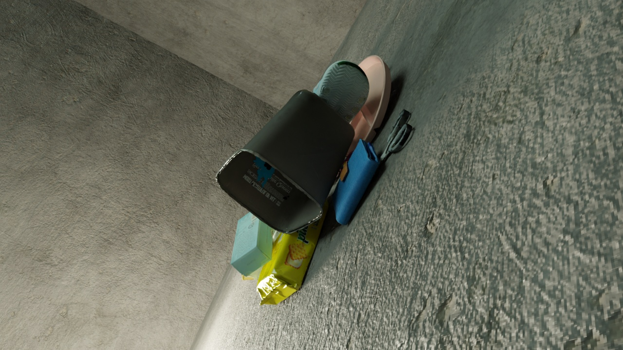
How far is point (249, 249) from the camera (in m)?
0.977
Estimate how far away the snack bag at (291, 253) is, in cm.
98.5
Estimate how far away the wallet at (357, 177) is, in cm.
80.0
